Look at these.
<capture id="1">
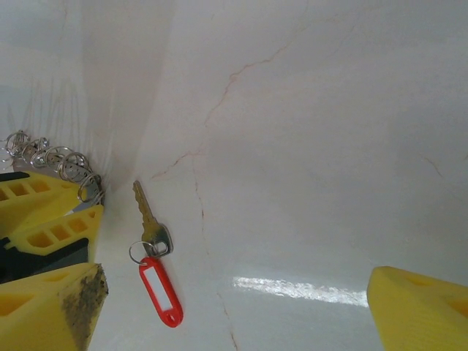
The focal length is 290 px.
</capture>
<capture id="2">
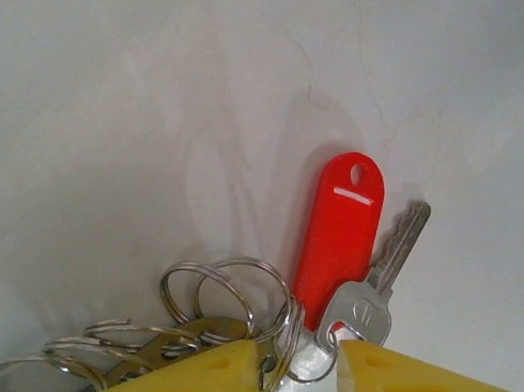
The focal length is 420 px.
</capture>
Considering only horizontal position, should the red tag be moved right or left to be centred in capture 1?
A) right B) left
A
